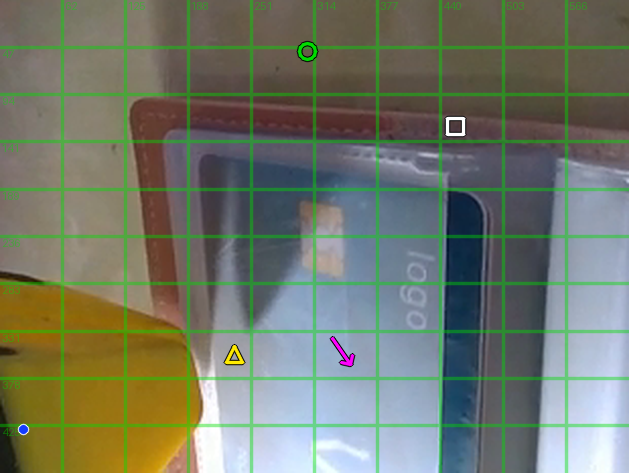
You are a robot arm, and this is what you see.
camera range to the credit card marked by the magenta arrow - 0.118 m
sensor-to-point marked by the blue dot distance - 0.105 m
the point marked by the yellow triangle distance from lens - 0.139 m
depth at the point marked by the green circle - 0.127 m
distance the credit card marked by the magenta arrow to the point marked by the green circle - 0.050 m
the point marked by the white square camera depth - 0.112 m
